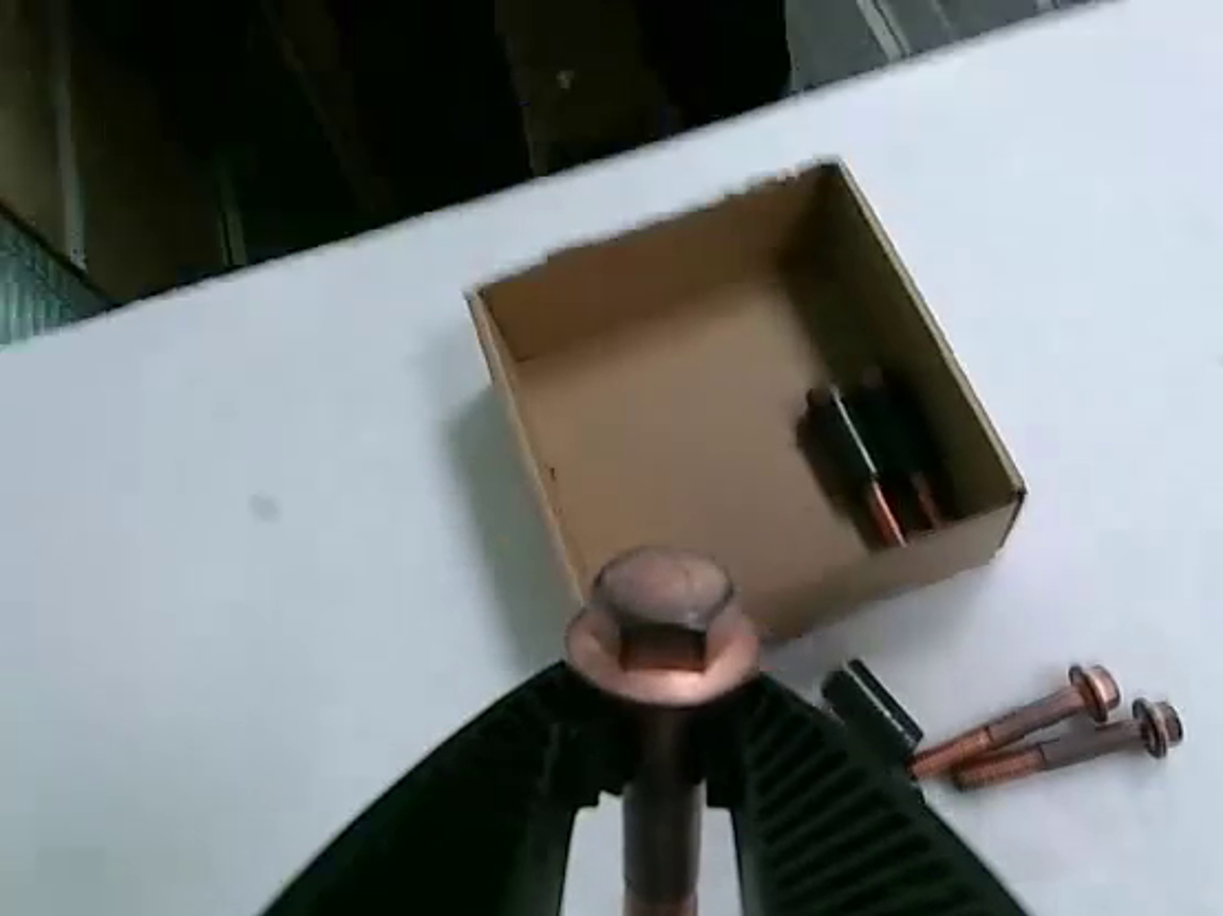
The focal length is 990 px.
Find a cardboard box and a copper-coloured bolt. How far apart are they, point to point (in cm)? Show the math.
Cardboard box: pixel (654, 354), depth ≈ 40.9 cm
Copper-coloured bolt: pixel (654, 652), depth ≈ 12.2 cm
Offset in the image plane ≈ 8.8 cm
Depth offset = 40.9 - 12.2 = 28.7 cm
Straight-line distance = √(offset in the image plane² + depth offset²) = √(8.8² + 28.7²) = 30.0 cm
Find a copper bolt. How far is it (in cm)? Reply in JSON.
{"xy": [1091, 694], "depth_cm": 32.7}
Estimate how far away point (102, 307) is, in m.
1.045
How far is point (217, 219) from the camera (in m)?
1.343
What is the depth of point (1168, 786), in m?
0.327
